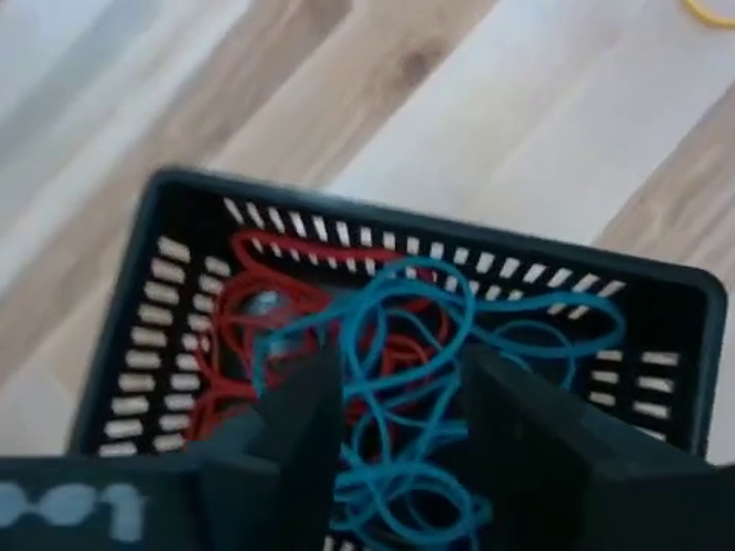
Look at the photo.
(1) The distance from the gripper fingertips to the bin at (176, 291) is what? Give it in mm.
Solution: 84
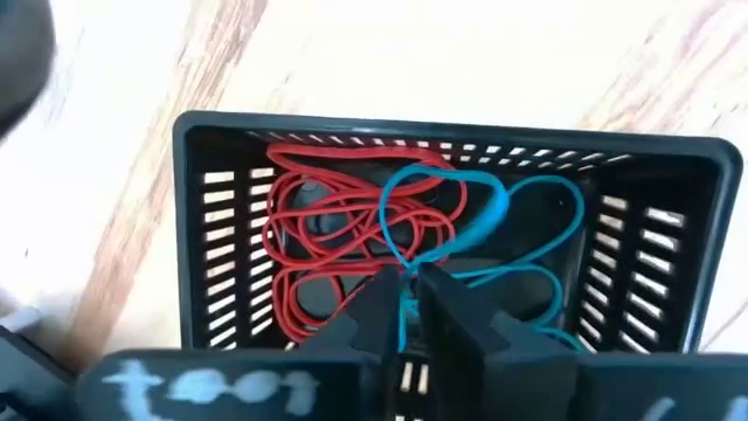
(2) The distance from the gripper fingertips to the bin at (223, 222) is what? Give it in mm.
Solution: 74
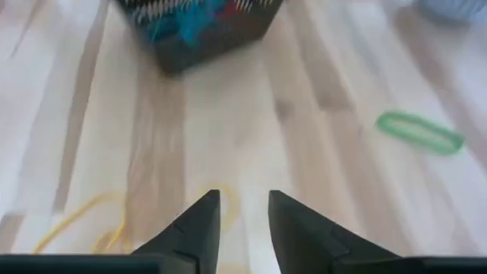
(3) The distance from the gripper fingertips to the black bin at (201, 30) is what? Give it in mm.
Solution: 192
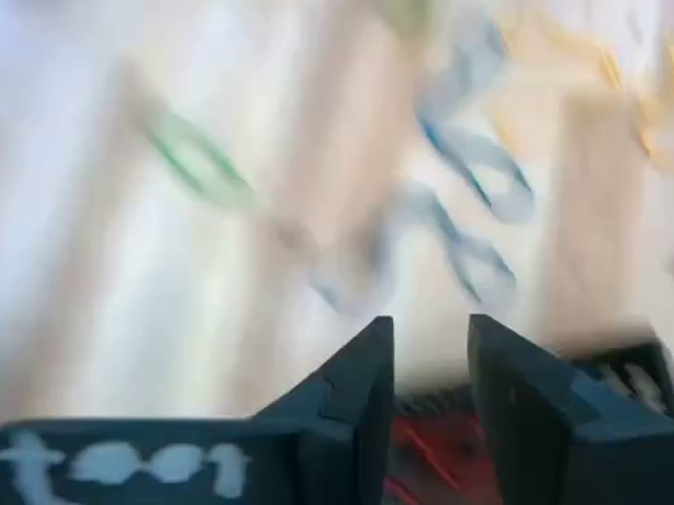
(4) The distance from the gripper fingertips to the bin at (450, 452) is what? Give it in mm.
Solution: 150
